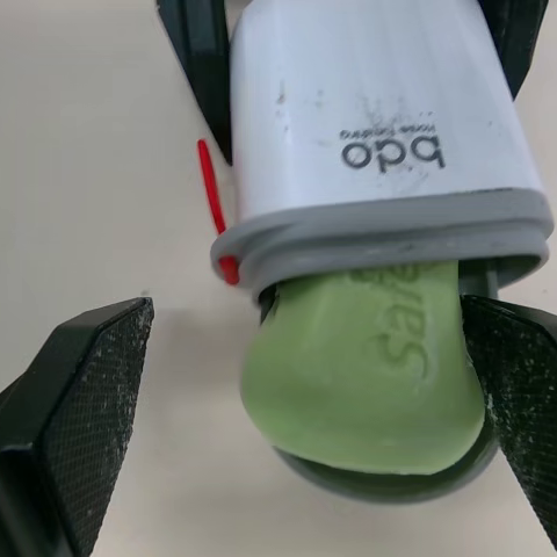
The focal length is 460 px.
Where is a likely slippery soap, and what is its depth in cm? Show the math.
Position in the image: (371, 371)
Edges: (242, 389), (469, 364)
Apparent span = √((469 − 242)² + (389 − 364)²) = 228 px
True span ≈ 4.4 cm
Distance from the camera = focal length × true span ÷ apparent span = 460 × 4.4 ÷ 228 = 8.9 cm
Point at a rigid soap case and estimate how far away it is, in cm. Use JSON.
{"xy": [377, 116], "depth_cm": 9.0}
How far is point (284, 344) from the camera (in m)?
0.087
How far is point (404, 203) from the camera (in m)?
0.083
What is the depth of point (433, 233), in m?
0.083
